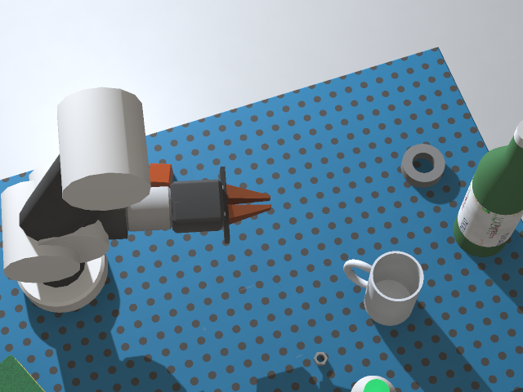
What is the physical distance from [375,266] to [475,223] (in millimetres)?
142

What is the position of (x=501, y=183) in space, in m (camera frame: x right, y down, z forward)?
(0.282, -0.015, 1.140)

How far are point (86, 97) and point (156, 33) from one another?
145.8cm

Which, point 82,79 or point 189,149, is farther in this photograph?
point 82,79

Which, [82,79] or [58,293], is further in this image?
[82,79]

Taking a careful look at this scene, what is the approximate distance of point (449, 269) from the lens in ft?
4.33

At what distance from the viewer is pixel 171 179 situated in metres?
1.37

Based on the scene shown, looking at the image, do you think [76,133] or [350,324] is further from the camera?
[350,324]

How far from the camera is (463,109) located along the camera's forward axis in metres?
1.42

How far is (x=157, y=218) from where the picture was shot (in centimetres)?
118.0

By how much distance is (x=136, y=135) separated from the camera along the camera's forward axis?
3.302 feet

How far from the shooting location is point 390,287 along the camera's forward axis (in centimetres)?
130.7

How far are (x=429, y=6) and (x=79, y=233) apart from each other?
1.54 metres

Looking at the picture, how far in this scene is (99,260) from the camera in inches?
51.15

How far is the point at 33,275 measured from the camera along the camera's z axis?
1.19 meters

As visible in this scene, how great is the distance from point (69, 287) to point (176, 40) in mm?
1240

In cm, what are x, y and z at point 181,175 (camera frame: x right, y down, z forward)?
(-11.5, -3.0, 138.7)
